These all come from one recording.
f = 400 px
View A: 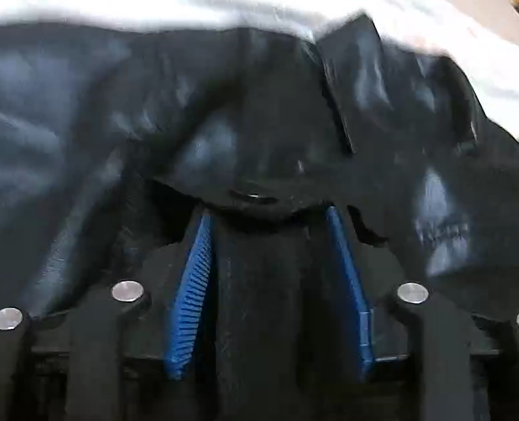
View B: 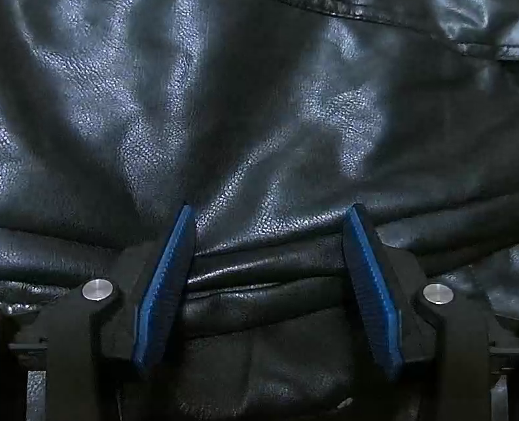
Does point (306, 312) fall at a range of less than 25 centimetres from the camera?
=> Yes.
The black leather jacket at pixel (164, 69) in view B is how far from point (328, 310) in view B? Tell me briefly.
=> Just about 9.0 centimetres.
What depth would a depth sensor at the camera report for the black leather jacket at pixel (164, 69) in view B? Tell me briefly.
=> The camera is 11.8 centimetres from the black leather jacket at pixel (164, 69) in view B.
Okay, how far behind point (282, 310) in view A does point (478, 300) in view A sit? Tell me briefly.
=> Something like 11.7 centimetres.
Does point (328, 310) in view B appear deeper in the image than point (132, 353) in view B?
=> Yes.
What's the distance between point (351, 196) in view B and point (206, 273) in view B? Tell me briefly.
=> Estimated: 5.1 centimetres.
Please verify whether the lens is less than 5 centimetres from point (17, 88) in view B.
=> No.
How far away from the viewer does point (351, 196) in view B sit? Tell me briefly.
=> Point (351, 196) in view B sits about 12.6 centimetres away.
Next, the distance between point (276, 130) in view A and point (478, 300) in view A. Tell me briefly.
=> About 16.8 centimetres.
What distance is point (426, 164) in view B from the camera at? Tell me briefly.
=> The camera is 13.7 centimetres from point (426, 164) in view B.
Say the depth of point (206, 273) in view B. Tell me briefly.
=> The camera is 10.9 centimetres from point (206, 273) in view B.
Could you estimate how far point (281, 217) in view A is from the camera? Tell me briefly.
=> The camera is 12.5 centimetres from point (281, 217) in view A.
